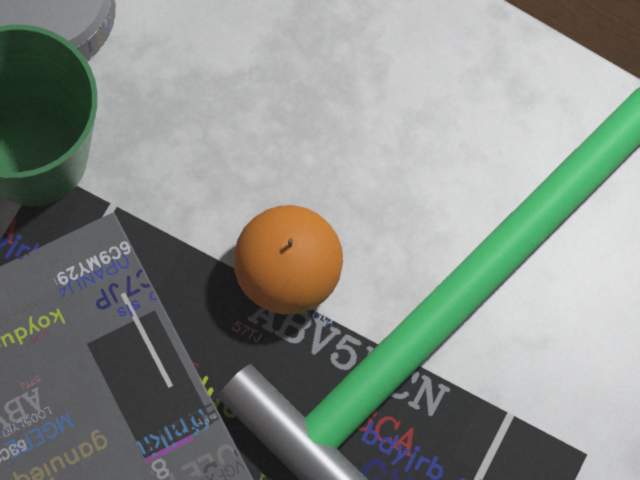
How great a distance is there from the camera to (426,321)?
0.924 meters

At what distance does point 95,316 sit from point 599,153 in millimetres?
307

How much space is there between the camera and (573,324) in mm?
954

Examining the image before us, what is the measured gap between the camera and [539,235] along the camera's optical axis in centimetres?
94.6

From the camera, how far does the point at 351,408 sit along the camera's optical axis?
2.979ft

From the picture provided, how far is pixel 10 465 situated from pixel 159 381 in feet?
0.303

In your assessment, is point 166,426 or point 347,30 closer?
point 166,426

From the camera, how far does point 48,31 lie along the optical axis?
0.894 m

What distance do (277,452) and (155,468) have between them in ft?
0.222

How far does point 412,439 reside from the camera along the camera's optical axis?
93.0 cm

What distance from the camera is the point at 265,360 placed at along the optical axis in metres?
0.939

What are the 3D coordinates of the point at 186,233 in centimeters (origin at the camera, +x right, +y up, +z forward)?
(-7.8, 0.4, 95.9)

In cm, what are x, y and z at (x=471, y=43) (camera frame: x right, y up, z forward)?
(9.3, 12.0, 100.2)

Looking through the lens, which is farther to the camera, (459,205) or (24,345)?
(459,205)

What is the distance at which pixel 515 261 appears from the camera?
37.09 inches

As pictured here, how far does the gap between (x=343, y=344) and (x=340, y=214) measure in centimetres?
7.9

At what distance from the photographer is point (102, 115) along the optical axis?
978mm

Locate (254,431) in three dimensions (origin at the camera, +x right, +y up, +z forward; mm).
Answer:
(-36, -106, 910)

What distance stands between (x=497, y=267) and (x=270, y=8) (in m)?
0.216

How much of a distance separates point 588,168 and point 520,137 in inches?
2.03
